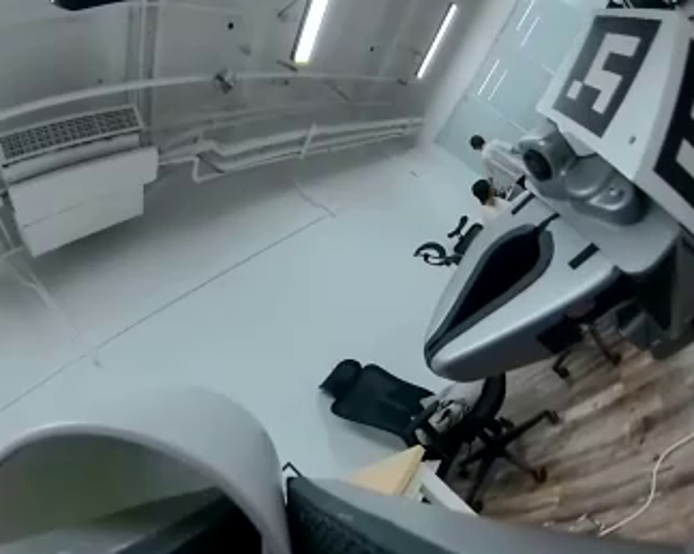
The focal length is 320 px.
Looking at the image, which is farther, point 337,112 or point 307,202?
point 337,112

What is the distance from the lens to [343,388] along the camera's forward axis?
1.85 meters

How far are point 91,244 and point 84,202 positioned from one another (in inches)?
16.61

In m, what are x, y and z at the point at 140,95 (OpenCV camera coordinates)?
(-1.378, -1.367, 1.890)

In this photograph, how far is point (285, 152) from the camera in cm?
289.5

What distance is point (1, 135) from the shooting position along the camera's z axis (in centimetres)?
95.5

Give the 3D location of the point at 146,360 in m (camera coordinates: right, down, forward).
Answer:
(-1.071, 0.440, 1.484)

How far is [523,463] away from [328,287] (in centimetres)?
172.7

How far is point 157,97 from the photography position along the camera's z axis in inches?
85.63

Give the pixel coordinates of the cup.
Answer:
(136, 452)

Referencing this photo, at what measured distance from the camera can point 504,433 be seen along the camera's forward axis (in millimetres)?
1612

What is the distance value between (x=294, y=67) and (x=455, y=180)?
3980mm

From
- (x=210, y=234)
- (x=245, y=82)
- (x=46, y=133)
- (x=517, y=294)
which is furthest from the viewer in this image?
(x=245, y=82)

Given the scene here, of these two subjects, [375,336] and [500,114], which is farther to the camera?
[500,114]

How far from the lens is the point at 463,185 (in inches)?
231.83

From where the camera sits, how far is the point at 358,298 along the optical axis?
8.565 feet

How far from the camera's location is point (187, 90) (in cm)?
243.7

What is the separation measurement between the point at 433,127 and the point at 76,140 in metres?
5.81
